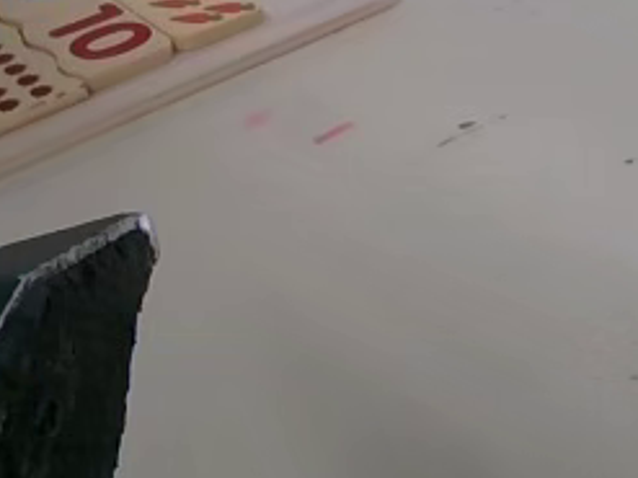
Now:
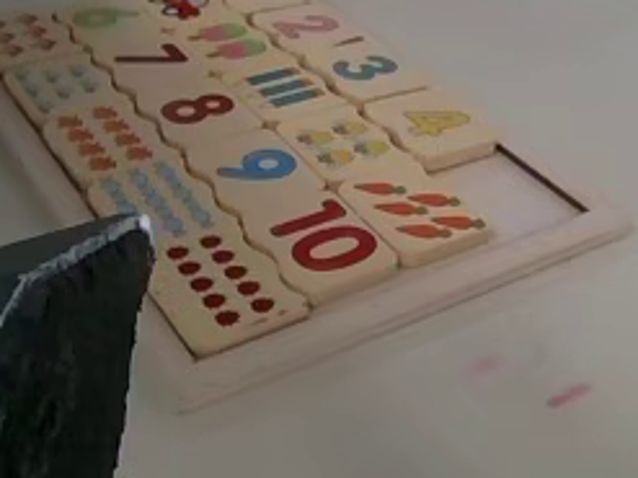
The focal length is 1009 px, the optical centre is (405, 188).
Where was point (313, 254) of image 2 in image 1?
[90, 47]
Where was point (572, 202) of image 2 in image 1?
out of view
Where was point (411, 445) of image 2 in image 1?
[185, 186]
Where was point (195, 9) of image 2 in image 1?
out of view
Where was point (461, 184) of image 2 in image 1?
out of view
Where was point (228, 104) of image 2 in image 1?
out of view
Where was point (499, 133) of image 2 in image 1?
out of view
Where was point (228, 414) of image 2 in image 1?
[11, 183]
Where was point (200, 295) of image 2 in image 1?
out of view
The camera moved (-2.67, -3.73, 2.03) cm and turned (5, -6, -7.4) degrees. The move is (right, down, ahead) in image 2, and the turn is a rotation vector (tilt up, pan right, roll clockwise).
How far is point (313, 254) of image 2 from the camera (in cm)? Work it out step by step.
In image 1: (90, 47)
Lens distortion: small
Corrected for the turn = (90, 47) rotated by (-5, 6, 7.4) degrees = (219, 107)
Parallax in y = 107 - 254 = -147 px
Pixels from centre = 107 - 188 = -81 px
Depth = (focal length · move down - pixels from centre · move ahead) / parallax = (1009 · (-3.73) - (-81) · 2.03) / (-147) = (-3763.57 - (-164.43)) / (-147) = -3599.14 / (-147) = 24.5 cm
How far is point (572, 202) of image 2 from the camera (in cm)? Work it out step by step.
In image 1: out of view, so can't triangulate
Depth by eye ≈ 27.6 cm
